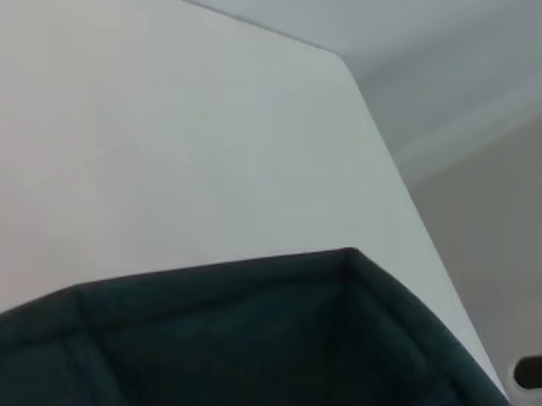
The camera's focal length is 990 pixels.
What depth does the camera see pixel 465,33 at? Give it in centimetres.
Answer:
Roughly 100.1 cm.
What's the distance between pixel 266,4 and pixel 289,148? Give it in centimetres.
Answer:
Roughly 11.3 cm.
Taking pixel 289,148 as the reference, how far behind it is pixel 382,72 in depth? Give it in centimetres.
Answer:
Roughly 28.1 cm.
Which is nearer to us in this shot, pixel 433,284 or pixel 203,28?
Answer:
Pixel 203,28.
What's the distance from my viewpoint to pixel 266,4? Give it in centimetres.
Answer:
Roughly 76.3 cm.
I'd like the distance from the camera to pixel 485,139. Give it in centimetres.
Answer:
Roughly 146.9 cm.
